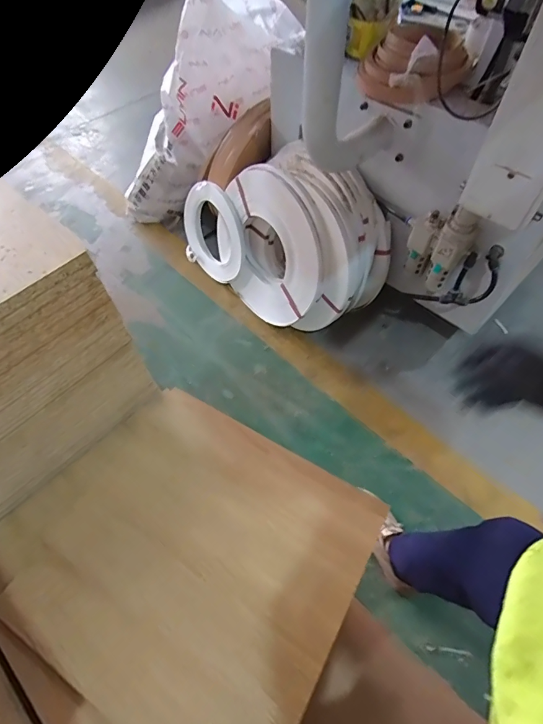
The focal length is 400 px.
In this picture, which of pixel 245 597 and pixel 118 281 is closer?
pixel 245 597

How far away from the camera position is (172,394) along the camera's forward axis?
649mm

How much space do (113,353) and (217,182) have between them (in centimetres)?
76.9

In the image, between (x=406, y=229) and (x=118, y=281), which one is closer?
(x=406, y=229)

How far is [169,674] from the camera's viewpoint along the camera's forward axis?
446mm

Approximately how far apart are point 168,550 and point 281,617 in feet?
0.53

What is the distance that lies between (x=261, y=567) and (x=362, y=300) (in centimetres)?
80.6

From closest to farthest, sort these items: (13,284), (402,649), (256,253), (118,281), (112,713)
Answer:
(13,284) < (112,713) < (402,649) < (256,253) < (118,281)

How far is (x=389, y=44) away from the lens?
2.519ft

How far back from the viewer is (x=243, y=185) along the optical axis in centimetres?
104.7

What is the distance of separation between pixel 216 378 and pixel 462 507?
661 mm

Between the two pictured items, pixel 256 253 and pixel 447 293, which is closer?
pixel 447 293

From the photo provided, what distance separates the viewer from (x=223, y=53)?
1.03 m

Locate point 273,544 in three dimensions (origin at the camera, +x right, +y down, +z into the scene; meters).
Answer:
(0.003, 0.235, 0.517)

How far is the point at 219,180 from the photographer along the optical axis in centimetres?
113.1

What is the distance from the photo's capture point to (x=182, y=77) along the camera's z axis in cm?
106.7

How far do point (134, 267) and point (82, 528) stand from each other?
976 mm

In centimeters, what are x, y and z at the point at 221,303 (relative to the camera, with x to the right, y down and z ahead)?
(-15.1, -17.6, 122.0)

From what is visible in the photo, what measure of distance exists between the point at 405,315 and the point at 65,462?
969 millimetres

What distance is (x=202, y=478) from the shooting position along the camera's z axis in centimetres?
56.7

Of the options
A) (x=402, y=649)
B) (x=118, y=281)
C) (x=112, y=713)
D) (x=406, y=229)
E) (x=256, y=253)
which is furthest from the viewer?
(x=118, y=281)

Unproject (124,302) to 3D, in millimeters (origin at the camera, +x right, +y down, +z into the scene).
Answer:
(-455, -185, 1247)

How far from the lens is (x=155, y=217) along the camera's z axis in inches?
55.19
